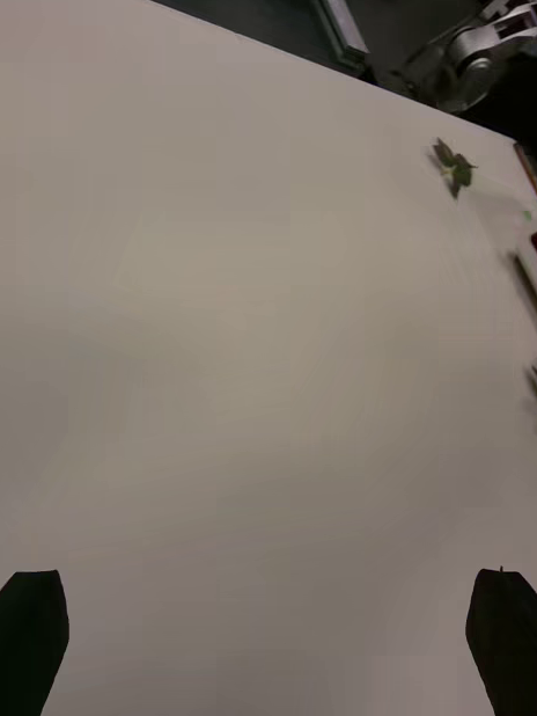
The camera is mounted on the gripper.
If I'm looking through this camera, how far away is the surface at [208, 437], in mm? Around 300 millimetres
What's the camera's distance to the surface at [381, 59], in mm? Around 2739 millimetres
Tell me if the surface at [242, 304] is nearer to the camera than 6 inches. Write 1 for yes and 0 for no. 0
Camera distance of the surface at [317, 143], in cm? Around 51.6 centimetres
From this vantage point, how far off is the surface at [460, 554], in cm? Around 41.4 centimetres
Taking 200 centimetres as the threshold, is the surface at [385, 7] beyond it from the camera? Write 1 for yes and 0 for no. 1
